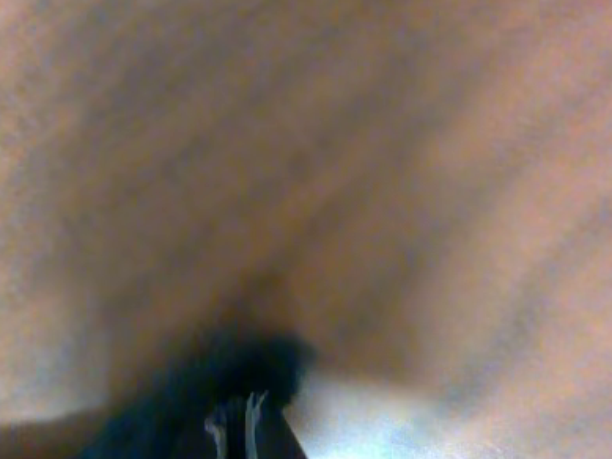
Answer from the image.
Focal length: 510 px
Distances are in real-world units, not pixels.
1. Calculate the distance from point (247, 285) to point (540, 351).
5.9 cm.
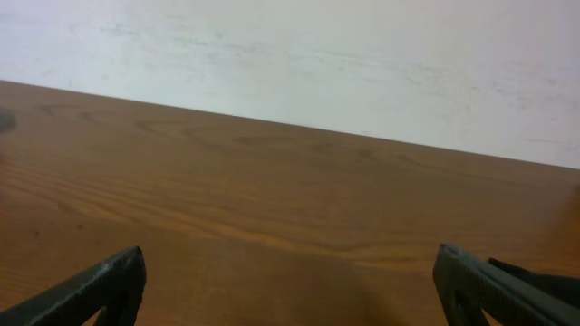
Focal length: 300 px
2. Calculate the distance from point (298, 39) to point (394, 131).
26.2 cm.
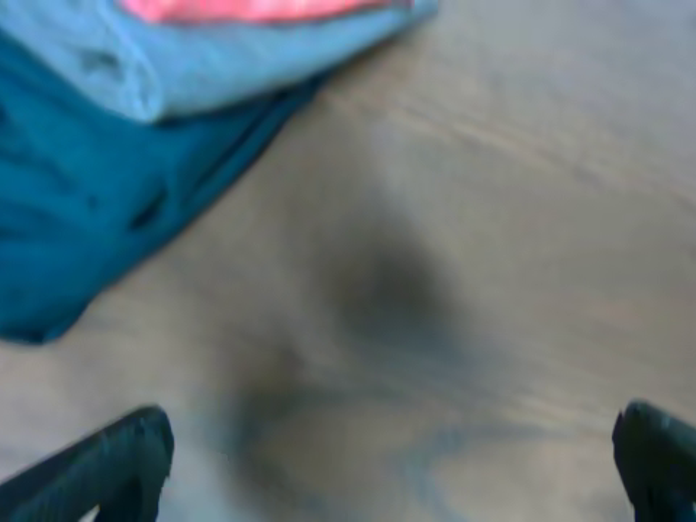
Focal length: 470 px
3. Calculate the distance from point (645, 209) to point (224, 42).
29.8 cm.
